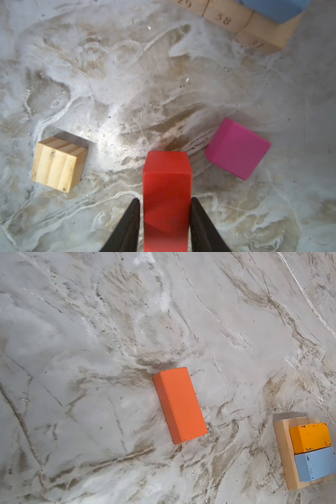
Looking at this photo, what's the depth of the tower at <286, 464>?
A. 15.4 centimetres B. 29.0 centimetres
Answer:
B
Hey, which is nearer the camera, pixel <181, 452> or the orange block at <308, 436>?
A. pixel <181, 452> B. the orange block at <308, 436>
Answer:
A
What depth does the camera see pixel <0, 445> at?
A. 31.9 centimetres B. 53.8 centimetres C. 18.9 centimetres D. 90.7 centimetres
Answer:
C
Please give distance of the tower at <286, 464> from the orange block at <308, 436>.
A. 2.0 centimetres B. 3.9 centimetres
Answer:
B
Of pixel <84, 480> and the blue block at <316, 464>, which has the smaller depth?
A. the blue block at <316, 464> B. pixel <84, 480>
Answer:
B
From the camera, how far is pixel <310, 282>?
A. 31.1 centimetres B. 69.5 centimetres C. 46.5 centimetres
Answer:
C
How far is the blue block at <316, 464> away from pixel <0, 445>?
A. 46.0 centimetres B. 28.6 centimetres
Answer:
B
I need the actual distance from pixel <197, 503> to pixel <147, 321>, not the on-screen one.
A. 16.1 centimetres B. 9.8 centimetres C. 26.5 centimetres
Answer:
A
